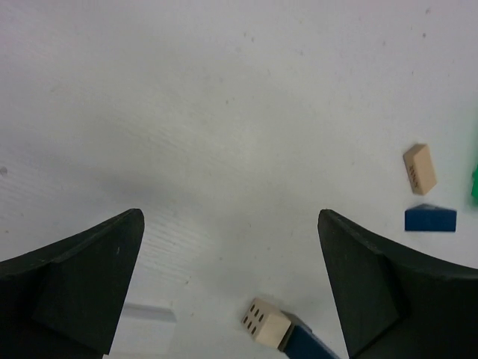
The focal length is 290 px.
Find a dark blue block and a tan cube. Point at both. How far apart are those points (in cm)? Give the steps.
Dark blue block: at (304, 345), depth ≈ 26.5 cm
Tan cube: at (417, 158), depth ≈ 35.2 cm
Offset across the image ≈ 23.7 cm
Depth offset = 35.2 - 26.5 = 8.7 cm
Distance = √(offset across the image² + depth offset²) = √(23.7² + 8.7²) = 25.2 cm
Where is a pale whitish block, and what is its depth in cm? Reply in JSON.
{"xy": [145, 330], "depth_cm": 24.3}
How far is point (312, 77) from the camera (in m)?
0.284
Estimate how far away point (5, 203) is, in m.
0.188
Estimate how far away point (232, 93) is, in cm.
24.9
